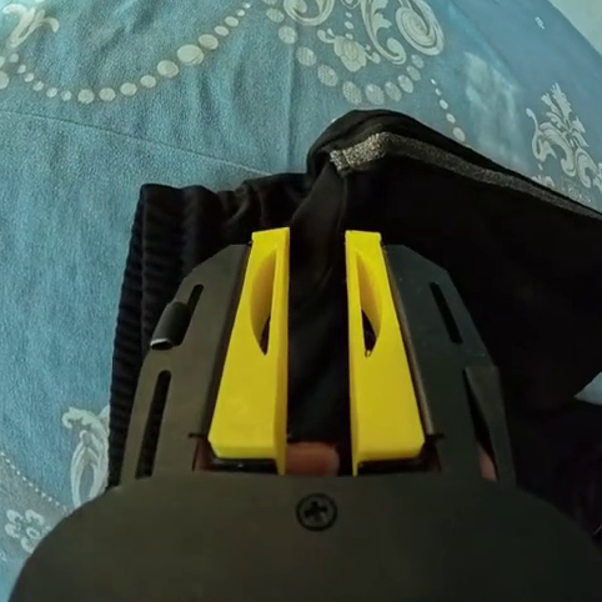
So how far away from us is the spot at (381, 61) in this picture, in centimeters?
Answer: 27.9 cm
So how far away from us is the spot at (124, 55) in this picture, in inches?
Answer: 7.8 in
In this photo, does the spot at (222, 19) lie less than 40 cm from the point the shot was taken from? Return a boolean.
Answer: true
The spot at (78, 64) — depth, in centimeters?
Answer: 18.5 cm
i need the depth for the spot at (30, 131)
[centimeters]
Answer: 17.7 cm
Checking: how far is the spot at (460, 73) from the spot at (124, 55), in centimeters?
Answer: 34.5 cm
